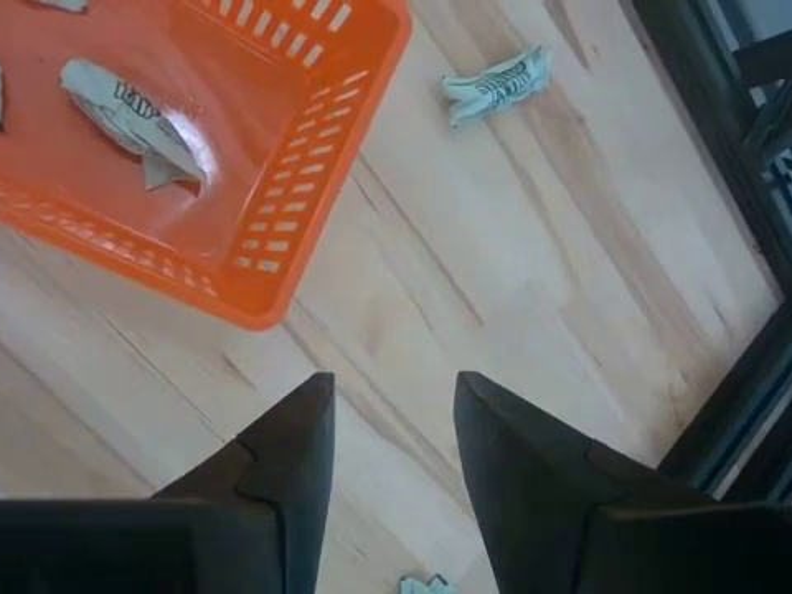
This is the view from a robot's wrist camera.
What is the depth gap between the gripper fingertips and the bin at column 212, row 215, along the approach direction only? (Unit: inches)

4.1in

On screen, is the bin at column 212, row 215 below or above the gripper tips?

above

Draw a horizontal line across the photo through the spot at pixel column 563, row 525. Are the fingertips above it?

yes

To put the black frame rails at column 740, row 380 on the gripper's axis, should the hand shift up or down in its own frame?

down

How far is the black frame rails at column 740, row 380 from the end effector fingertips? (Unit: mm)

292mm

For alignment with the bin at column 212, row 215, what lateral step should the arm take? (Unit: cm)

6.1cm left

